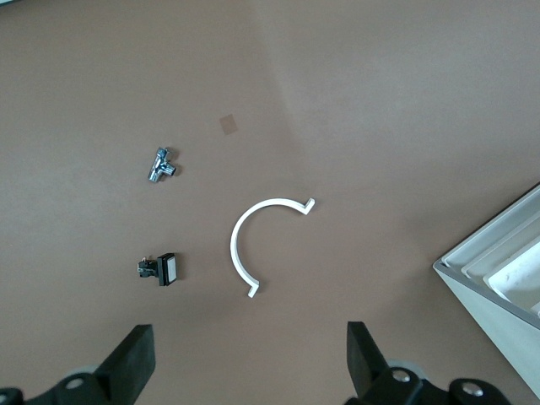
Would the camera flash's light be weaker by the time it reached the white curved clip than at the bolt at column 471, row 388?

Yes.

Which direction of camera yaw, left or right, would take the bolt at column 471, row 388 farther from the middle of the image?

Left.

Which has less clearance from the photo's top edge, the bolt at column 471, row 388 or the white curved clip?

The white curved clip.

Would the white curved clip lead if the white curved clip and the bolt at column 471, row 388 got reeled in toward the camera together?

No.

